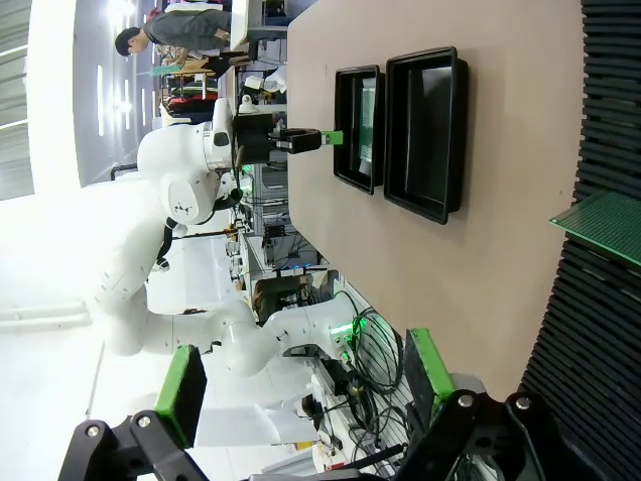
what is distance of the long black slotted rack at (592, 333) to the camera
Measure in feet.
about 0.7 feet

What's the distance to point (269, 205) from the camera position? Measure in feet.
about 8.7 feet

camera distance: point (42, 265) less than point (28, 112)? Reply YES or NO.
NO

Report the point-to-point distance between point (109, 177) and point (39, 220). Measure in feet.
about 4.3 feet

Which is at less depth: point (86, 387) or point (118, 85)?
point (86, 387)

Which of these is closer to the viewer: point (109, 177) or point (39, 220)?
point (39, 220)

